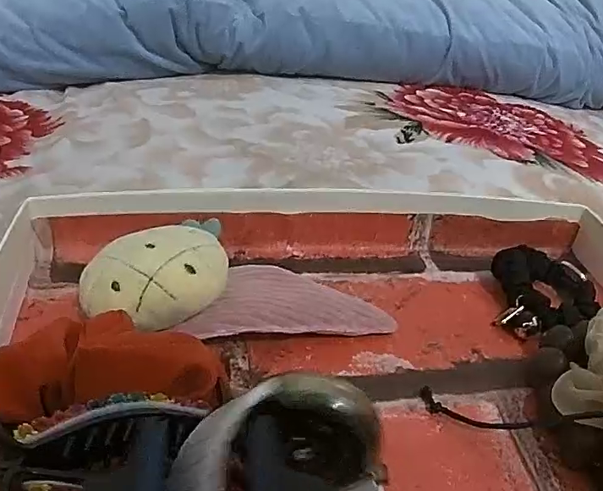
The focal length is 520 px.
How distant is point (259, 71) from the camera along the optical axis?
58.1 centimetres

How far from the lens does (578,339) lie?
21.2cm

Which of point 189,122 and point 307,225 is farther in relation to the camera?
point 189,122

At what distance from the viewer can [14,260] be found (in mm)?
208

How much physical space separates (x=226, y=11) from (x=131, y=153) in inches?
10.11

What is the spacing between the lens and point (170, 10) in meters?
0.52

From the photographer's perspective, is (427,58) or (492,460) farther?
(427,58)

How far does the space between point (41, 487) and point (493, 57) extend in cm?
67.3

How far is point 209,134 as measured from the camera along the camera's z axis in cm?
41.1

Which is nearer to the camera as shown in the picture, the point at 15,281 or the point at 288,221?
the point at 15,281

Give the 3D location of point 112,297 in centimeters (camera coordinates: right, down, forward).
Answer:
(-6.6, 1.8, 17.4)

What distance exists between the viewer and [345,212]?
0.27 m

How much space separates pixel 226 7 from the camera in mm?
535

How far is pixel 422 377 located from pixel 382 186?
168 millimetres

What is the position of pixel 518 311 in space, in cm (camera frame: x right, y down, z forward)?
(10.7, 2.9, 23.9)

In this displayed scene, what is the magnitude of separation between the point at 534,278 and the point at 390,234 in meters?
0.08

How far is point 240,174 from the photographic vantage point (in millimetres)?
349

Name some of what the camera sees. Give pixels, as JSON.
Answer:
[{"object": "watch", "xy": [289, 437]}]
